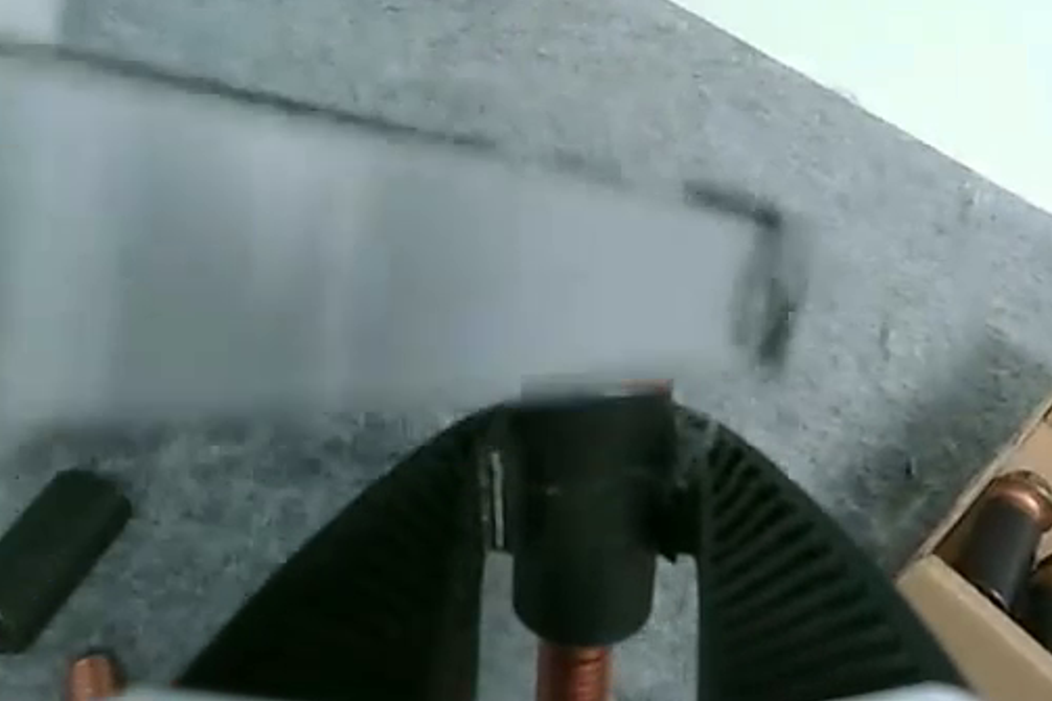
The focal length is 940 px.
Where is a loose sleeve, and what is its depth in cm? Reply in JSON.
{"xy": [34, 561], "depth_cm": 18.5}
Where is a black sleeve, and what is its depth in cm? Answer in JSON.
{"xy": [586, 530], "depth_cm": 11.5}
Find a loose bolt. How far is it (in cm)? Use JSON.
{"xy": [88, 672], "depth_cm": 18.3}
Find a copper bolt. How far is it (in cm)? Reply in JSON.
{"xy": [569, 687], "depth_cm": 12.2}
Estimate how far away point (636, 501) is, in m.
0.118
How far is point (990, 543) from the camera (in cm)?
25.3
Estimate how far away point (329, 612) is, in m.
0.085
